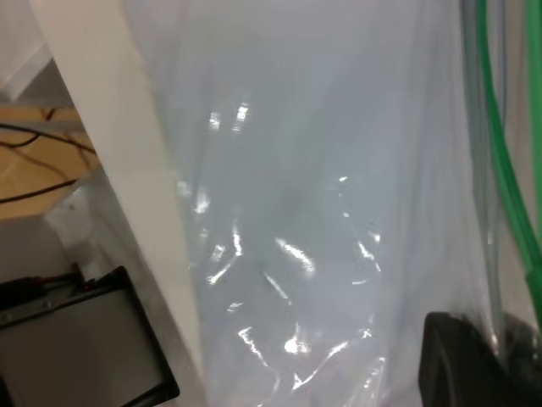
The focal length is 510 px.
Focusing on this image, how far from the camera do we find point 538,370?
0.348 ft

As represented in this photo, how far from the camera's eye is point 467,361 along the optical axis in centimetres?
10.1

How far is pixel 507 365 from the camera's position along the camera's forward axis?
0.385 feet

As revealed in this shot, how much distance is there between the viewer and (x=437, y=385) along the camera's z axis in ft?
0.32

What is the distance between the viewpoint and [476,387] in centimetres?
9.2

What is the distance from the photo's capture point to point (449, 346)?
0.347 ft

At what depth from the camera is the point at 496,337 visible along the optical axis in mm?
123

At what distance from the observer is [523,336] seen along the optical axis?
0.367 ft

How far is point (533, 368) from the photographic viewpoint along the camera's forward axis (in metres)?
0.11
